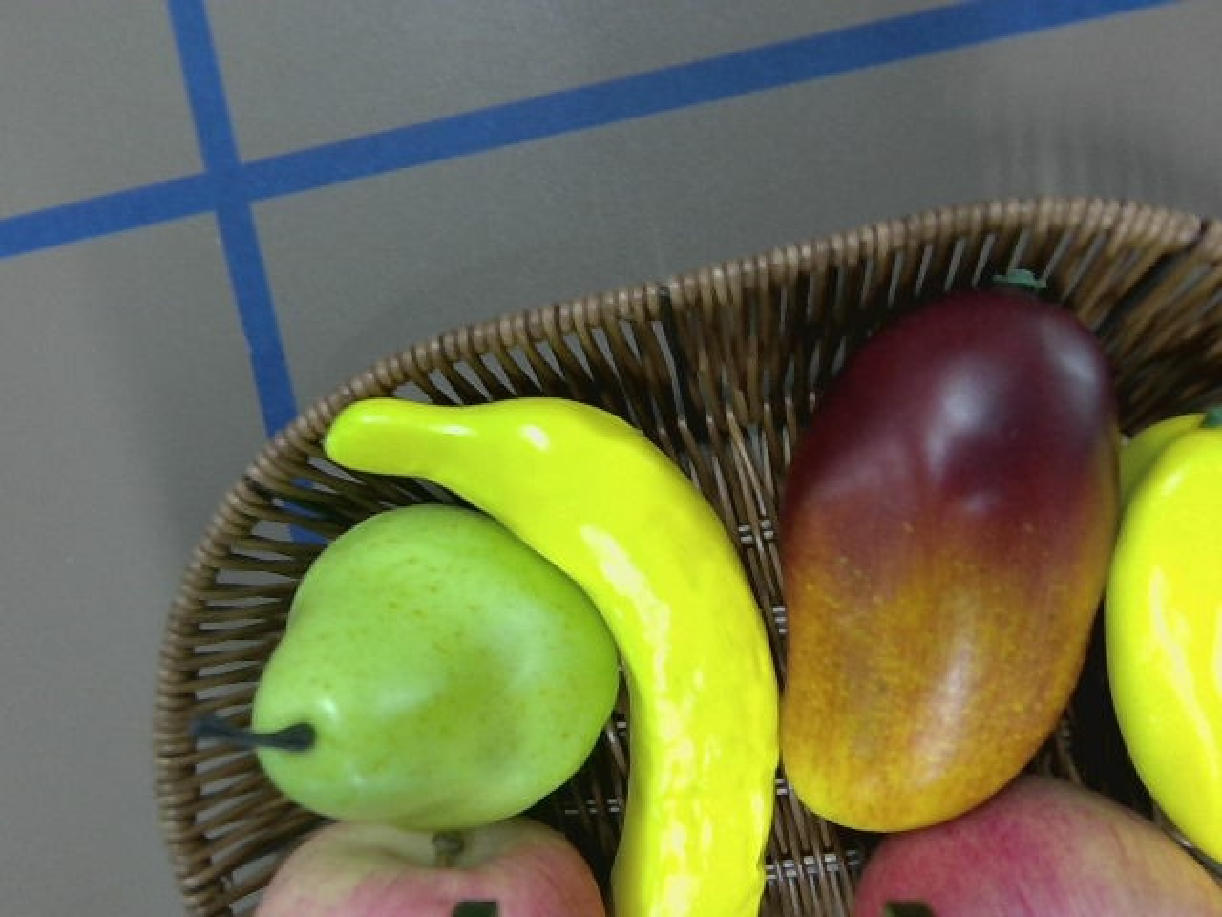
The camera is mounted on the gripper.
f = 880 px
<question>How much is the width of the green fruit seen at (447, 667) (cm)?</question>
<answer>Close to 7.0 centimeters.</answer>
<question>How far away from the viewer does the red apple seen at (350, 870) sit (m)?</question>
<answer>About 0.188 meters from the camera.</answer>
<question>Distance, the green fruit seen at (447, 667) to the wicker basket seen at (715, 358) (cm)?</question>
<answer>Around 9.0 centimeters.</answer>
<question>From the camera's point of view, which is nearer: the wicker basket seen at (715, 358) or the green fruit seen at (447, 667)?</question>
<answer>I'd say the green fruit.</answer>
